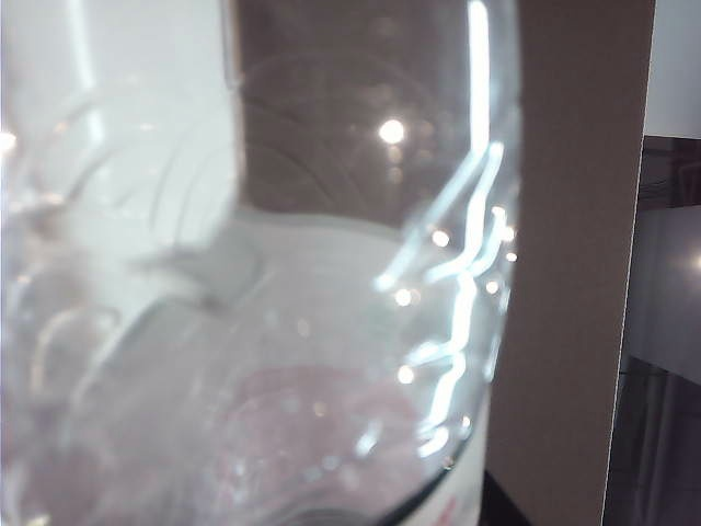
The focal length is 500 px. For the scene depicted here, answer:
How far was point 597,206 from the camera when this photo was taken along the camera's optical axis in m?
0.340

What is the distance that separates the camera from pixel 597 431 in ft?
1.162

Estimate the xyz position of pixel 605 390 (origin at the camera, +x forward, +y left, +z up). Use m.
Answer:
(0.352, -0.175, -0.091)

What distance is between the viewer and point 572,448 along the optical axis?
1.161 feet

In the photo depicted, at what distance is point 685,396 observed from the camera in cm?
147.9

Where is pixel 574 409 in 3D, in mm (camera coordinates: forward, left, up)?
(352, -153, -104)

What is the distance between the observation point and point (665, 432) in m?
1.507

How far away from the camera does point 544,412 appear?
350mm

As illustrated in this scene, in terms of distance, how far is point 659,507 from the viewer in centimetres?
153.4

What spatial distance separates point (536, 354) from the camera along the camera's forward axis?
1.138 ft

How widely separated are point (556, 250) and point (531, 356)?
0.247 feet

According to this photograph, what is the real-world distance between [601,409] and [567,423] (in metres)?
0.026

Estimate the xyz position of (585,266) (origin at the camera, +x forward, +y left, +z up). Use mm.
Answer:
(344, -157, -4)

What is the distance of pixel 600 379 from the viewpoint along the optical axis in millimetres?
351
